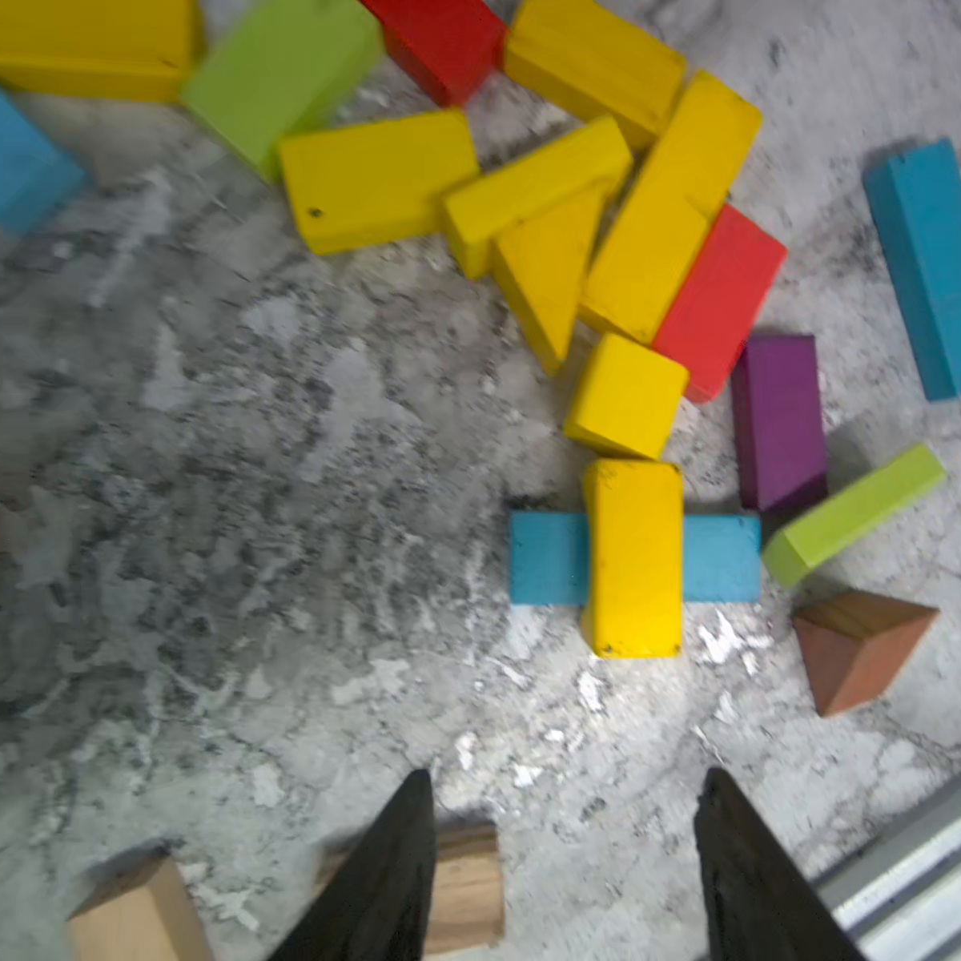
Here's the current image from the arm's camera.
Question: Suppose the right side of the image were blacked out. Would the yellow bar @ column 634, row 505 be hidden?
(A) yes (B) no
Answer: (A)

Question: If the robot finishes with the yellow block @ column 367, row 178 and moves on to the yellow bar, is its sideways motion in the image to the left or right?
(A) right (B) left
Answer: (A)

